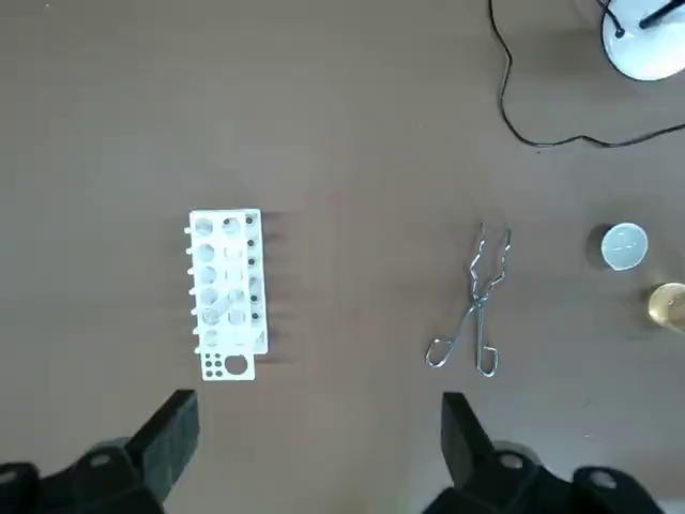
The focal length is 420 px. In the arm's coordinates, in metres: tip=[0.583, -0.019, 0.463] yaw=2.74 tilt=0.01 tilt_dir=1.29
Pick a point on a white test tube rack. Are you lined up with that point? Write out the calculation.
White test tube rack: pixel (228, 295)
Where the gripper would land: (343, 253)
Error right in the image: about -0.147 m
Error up in the image: about -0.043 m
Image right, in the arm's axes = (cos(yaw), sin(yaw)) = (cos(2.74), sin(2.74)) = (-0.920, 0.391)
Image up, in the arm's axes = (-sin(yaw), cos(yaw)) = (-0.391, -0.920)
Move = error right * image right + error up * image up = -0.147 * (-0.920, 0.391) + (-0.043) * (-0.391, -0.920) = (0.152, -0.018) m
Target = tip + move = (0.583, -0.019) + (0.152, -0.018) = (0.735, -0.037) m
Distance to move = sqrt(0.152^2 + (-0.018)^2) = 0.153 m
Lined up (within 0.02 m)? 0.153 >= 0.02, so no
